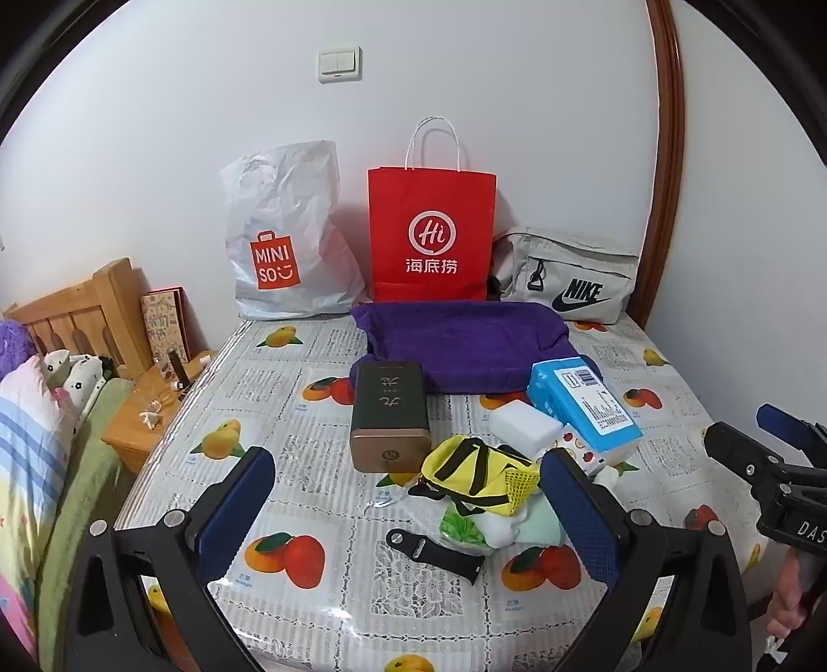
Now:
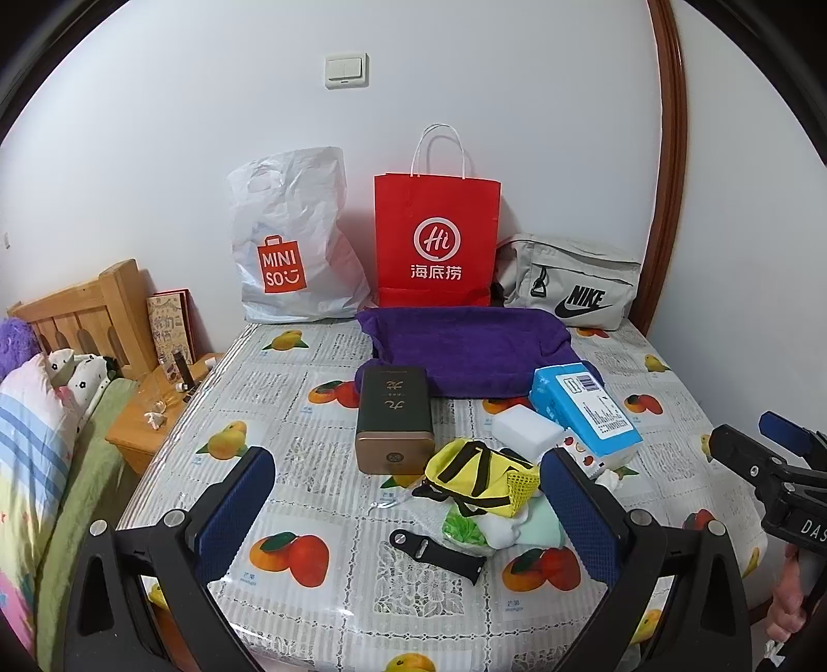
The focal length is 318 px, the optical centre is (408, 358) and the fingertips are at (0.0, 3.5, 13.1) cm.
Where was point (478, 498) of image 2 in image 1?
[476, 497]
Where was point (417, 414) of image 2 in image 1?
[413, 411]
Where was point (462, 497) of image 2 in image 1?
[460, 496]
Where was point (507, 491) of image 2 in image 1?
[506, 489]
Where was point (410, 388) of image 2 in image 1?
[405, 384]
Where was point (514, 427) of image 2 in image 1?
[512, 423]
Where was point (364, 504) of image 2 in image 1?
[360, 503]
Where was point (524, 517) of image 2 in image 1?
[523, 515]
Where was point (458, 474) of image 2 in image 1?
[455, 472]
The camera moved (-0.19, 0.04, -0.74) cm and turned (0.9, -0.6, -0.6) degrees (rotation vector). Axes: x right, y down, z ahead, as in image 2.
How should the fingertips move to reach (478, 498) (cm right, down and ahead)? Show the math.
Same point in image 1: (476, 497)
Lens distortion: small
Corrected for the turn = (476, 497) rotated by (-0.9, 0.6, 0.6) degrees = (478, 504)
Shift in y = 504 - 498 = 6 px, too small to triangulate
Depth by eye ≈ 24.5 cm
Right of the camera ≈ 6.0 cm
Down from the camera ≈ 11.7 cm
From the fingertips = (right, down, depth) - fingertips = (6.0, 11.7, 24.5) - (0.0, 3.5, 13.1) = (6.0, 8.2, 11.4) cm
Between the fingers? no
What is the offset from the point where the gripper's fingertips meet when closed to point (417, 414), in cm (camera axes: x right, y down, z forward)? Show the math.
Same point in image 1: (413, 411)
Lens distortion: small
Corrected for the turn = (413, 411) rotated by (-0.9, 0.6, 0.6) degrees = (416, 416)
Shift in y = 416 - 414 = 2 px, too small to triangulate
Depth by eye ≈ 33.0 cm
Right of the camera = (x - centre x) * depth / focal length = (417 - 408) * 33.0 / 318 = 0.9 cm
Down from the camera = (y - centre y) * depth / focal length = (414 - 358) * 33.0 / 318 = 5.8 cm
From the fingertips = (right, down, depth) - fingertips = (0.9, 5.8, 33.0) - (0.0, 3.5, 13.1) = (0.9, 2.3, 19.9) cm
Between the fingers? no
